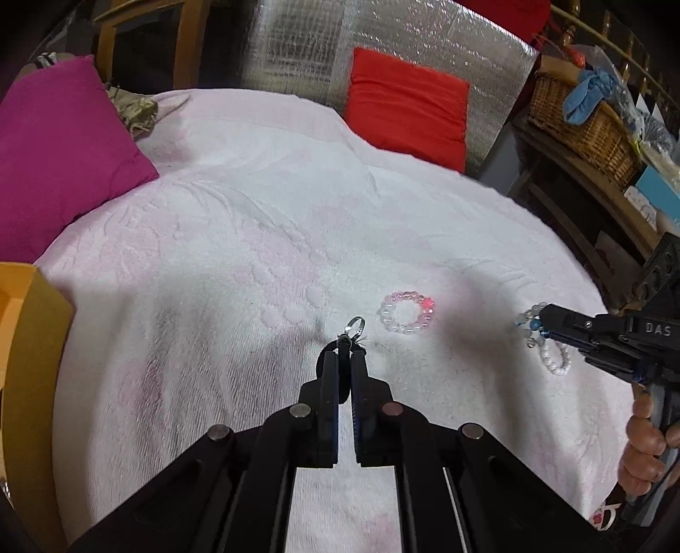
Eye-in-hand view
Operator: Say the depth of the spot at (157, 257). Use inches. A rough figure will do. Say it as you would aloud.
Robot: Eight inches.
Operator: Say the depth of the spot at (395, 367). Use inches. A rough figure will do. Say it as you would aloud.
Robot: Eight inches.
Operator: Say the depth of the spot at (420, 192). Use inches. A rough figure will do. Say it as you would aloud.
Robot: Sixteen inches.
Operator: Say the depth of the spot at (536, 220). Use inches. A rough figure will do. Say it as you would aloud.
Robot: Twenty-two inches.
Operator: Say the depth of the spot at (378, 260). Use inches. A rough figure will do. Say it as you would aloud.
Robot: Ten inches.
Operator: Say the depth of the spot at (166, 325). Use inches. A rough figure will do. Say it as you would aloud.
Robot: Seven inches.
Operator: In the actual world, the spot at (493, 198) is how far from the spot at (166, 325) (inches)? A rough figure will do. Say it as you would aloud.
Robot: Twenty-six inches.
